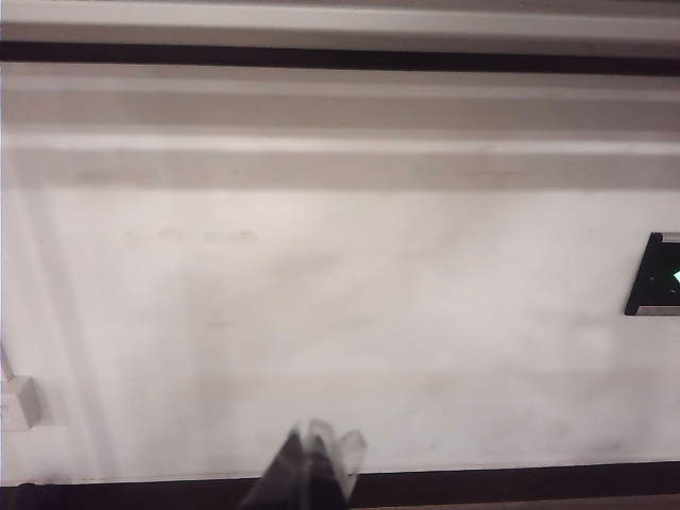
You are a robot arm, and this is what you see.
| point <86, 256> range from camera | 0.441 m |
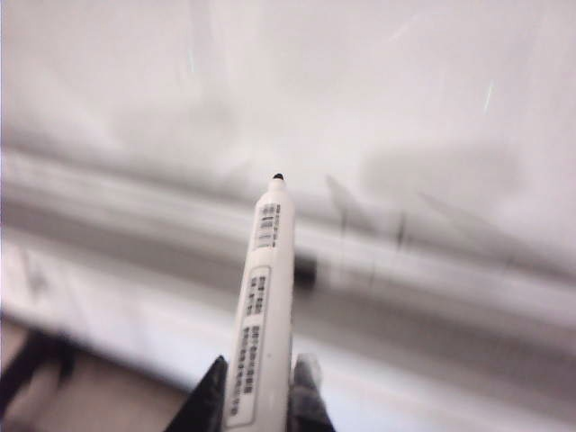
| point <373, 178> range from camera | 0.238 m |
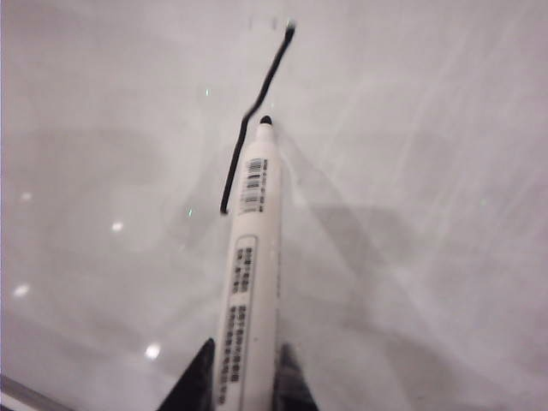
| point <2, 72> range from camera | 0.197 m |
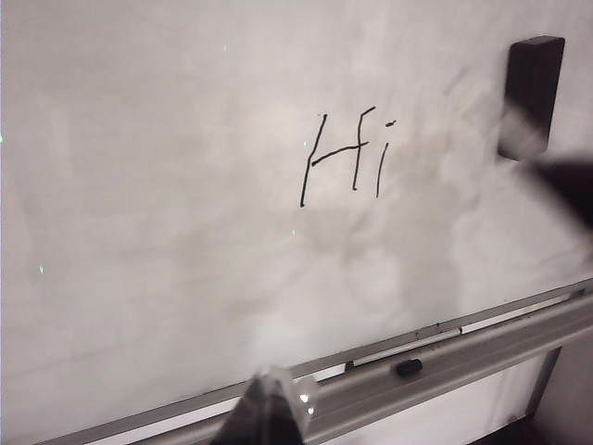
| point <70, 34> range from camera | 0.263 m |
